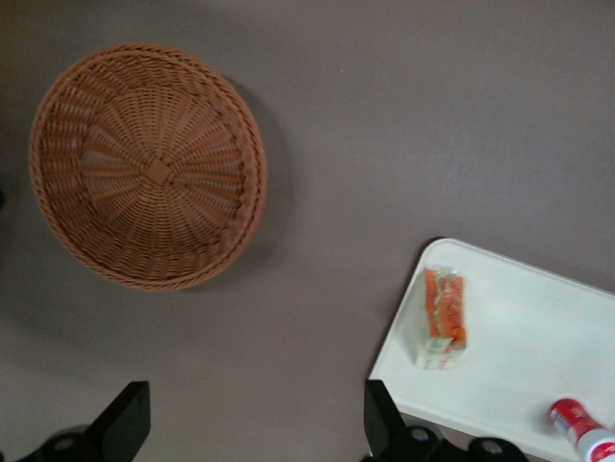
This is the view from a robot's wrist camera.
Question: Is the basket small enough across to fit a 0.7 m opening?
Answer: Yep

